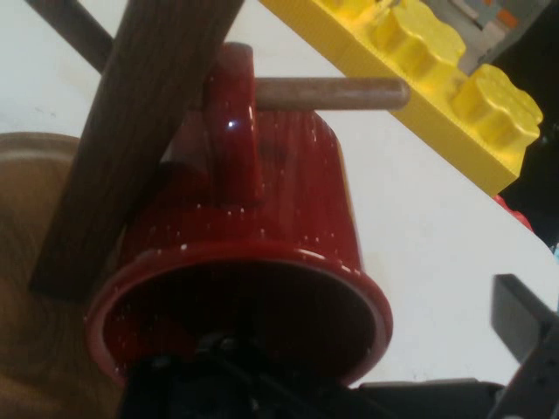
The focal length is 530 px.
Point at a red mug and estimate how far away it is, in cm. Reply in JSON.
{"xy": [239, 242], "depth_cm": 13.9}
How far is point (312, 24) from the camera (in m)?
0.74
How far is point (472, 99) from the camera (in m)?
0.75
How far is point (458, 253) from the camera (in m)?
0.41
